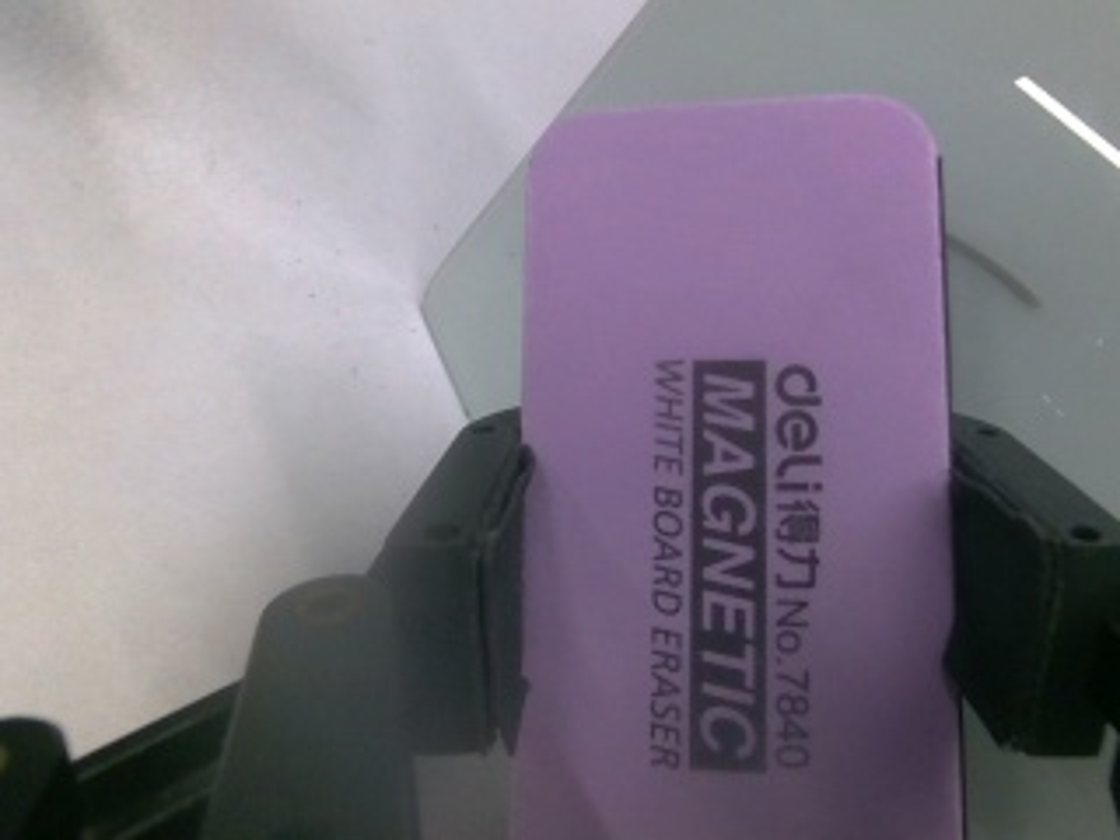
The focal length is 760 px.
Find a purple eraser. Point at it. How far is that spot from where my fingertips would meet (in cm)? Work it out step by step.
Where the fingertips would meet: at (717, 463), depth ≈ 11.2 cm
Purple eraser: at (743, 705), depth ≈ 7.3 cm
Ahead = object depth - fingertip depth = 7.3 - 11.2 = -3.9 cm
Right of the fingertips ≈ 0.0 cm
Down from the fingertips ≈ 2.1 cm
Distance = √(ahead² + right² + down²) = √((-3.9)² + 0.0² + 2.1²) = 4.4 cm
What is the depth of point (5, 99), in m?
0.172
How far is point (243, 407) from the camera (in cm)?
14.8
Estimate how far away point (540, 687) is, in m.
0.078
